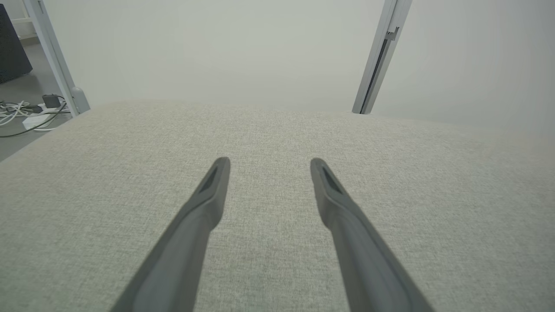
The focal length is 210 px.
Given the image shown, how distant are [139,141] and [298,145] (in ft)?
0.704

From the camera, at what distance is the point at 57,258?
151 mm

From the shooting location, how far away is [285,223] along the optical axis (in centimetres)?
18.8

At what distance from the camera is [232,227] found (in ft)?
0.596

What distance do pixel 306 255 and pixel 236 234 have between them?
0.060 m

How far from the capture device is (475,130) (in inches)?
15.11

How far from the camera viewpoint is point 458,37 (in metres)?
0.587

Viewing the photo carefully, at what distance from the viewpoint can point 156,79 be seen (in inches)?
28.21

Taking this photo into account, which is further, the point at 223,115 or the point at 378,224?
the point at 223,115

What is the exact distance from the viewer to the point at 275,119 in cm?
37.1

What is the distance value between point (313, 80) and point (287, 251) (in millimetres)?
602

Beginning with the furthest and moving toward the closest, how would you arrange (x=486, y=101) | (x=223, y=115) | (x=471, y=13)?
(x=486, y=101) > (x=471, y=13) > (x=223, y=115)

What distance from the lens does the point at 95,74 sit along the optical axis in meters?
0.723

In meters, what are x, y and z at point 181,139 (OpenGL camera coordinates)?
(-0.132, 0.011, -0.290)

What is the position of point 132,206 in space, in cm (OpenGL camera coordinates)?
(-13.5, -5.5, -19.3)

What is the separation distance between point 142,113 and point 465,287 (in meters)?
0.467

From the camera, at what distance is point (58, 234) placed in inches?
6.54

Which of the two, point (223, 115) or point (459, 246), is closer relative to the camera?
point (459, 246)

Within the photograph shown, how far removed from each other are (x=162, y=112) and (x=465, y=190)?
1.486 feet

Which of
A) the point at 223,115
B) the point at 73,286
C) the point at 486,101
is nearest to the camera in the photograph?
the point at 73,286

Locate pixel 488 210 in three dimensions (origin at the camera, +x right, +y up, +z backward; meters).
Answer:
(0.223, -0.068, -0.217)

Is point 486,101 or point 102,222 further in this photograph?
point 486,101

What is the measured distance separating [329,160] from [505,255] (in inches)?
7.19
